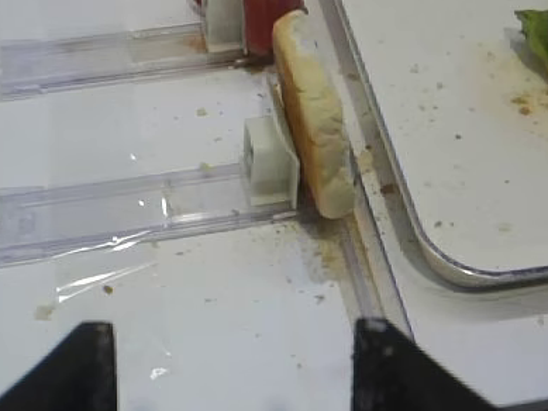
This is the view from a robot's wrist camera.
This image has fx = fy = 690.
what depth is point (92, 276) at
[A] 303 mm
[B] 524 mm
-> [A]
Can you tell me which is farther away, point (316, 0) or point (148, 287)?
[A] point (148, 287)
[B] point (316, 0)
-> [B]
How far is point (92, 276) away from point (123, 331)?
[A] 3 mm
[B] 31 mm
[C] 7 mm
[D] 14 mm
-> [B]
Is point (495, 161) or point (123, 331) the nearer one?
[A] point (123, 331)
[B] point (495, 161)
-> [A]
